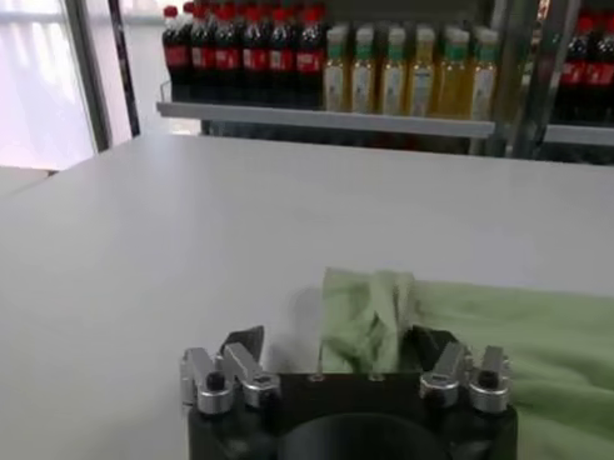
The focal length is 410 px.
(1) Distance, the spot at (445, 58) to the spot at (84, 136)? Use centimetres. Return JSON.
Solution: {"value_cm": 177.8}
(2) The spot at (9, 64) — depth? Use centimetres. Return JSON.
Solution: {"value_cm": 192.6}
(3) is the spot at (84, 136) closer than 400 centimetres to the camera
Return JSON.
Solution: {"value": true}
